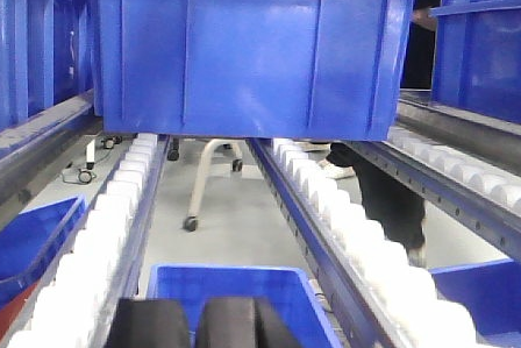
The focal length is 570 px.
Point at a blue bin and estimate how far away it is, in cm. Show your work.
Position in the image: (211, 51)
Edges: (93, 47), (403, 58)
Size in the image = sqrt((403 - 93)**2 + (58 - 47)**2) = 310 px
Physical size ~ 32.4 cm
Distance from the camera = focal length * physical size / size in the image = 570 * 32.4 / 310 = 59.6 cm
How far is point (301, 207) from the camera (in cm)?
42.0
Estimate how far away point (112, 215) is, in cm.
38.0
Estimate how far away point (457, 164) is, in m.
0.479
